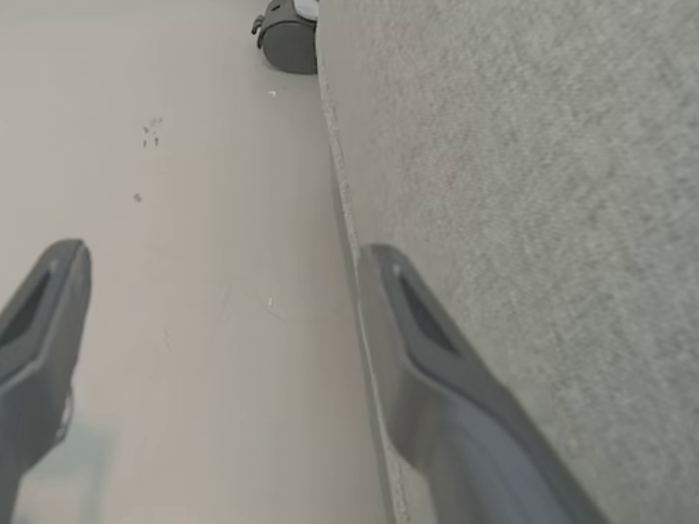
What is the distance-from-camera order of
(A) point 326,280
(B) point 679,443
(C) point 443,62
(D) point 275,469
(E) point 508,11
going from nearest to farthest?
(B) point 679,443, (E) point 508,11, (C) point 443,62, (D) point 275,469, (A) point 326,280

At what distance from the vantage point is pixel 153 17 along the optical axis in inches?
21.48

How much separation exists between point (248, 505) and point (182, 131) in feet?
0.864

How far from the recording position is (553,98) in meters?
0.136

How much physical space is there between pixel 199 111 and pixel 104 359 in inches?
8.06

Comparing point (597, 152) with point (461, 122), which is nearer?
point (597, 152)

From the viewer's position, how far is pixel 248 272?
42.9 centimetres

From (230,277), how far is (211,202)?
0.062 m

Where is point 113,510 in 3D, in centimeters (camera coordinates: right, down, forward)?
(-12.3, 13.2, 35.0)

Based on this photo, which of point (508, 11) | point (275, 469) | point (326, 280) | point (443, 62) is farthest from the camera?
point (326, 280)

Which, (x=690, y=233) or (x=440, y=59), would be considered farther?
(x=440, y=59)

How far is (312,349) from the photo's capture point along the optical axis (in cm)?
40.7

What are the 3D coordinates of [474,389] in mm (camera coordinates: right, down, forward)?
(14, 15, 85)

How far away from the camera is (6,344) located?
82mm

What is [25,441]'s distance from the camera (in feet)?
0.258

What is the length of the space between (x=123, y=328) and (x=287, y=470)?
127 millimetres

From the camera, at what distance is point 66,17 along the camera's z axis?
1.773 ft

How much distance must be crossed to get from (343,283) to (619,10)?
315 millimetres

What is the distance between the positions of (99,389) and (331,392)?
0.133 meters

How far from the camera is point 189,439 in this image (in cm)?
37.3

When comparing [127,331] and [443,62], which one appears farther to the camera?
[127,331]

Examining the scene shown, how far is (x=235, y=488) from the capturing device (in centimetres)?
36.3

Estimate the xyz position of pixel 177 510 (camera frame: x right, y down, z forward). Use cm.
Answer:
(-9.0, 13.1, 35.4)
